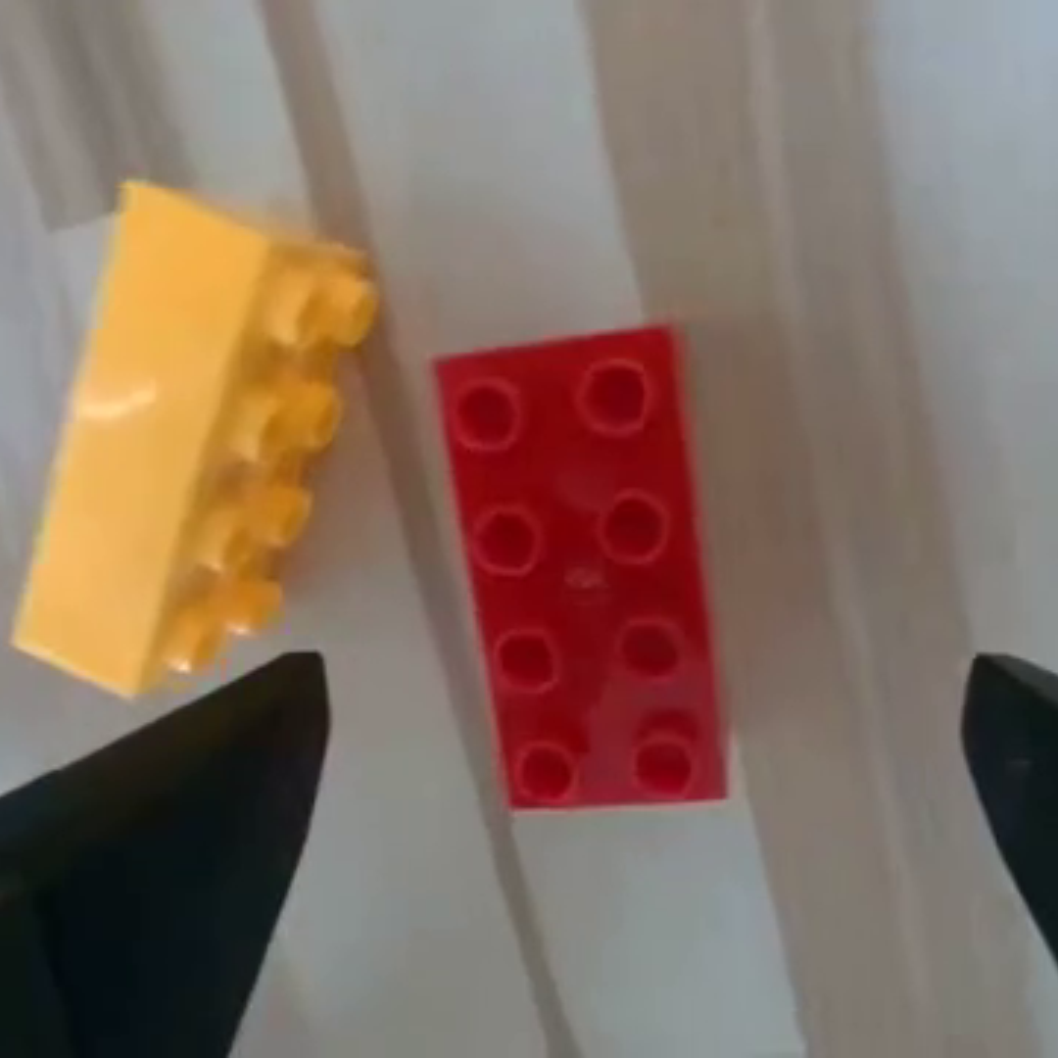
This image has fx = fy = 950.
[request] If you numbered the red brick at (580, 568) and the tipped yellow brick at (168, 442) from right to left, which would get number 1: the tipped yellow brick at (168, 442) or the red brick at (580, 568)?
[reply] the red brick
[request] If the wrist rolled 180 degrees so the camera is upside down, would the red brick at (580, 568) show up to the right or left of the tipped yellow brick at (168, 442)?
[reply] left
